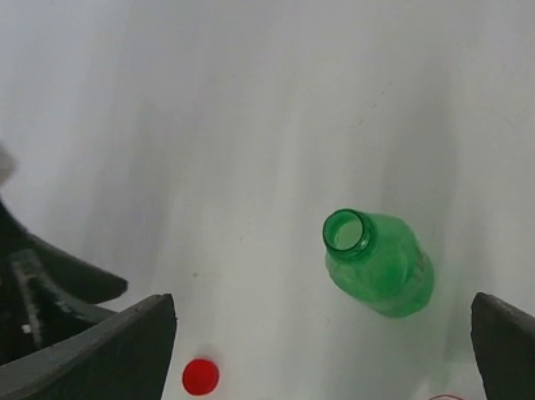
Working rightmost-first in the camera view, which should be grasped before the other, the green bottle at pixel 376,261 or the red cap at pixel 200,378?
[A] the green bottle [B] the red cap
[A] the green bottle
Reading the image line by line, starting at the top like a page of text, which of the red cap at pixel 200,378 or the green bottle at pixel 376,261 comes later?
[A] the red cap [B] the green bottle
[A] the red cap
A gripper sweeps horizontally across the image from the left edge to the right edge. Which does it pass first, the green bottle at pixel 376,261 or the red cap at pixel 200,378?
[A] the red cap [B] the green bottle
[A] the red cap
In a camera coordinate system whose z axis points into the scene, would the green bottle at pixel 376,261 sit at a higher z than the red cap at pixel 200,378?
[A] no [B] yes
[A] no
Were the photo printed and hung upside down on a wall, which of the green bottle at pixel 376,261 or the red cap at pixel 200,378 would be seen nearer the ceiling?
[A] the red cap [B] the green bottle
[A] the red cap
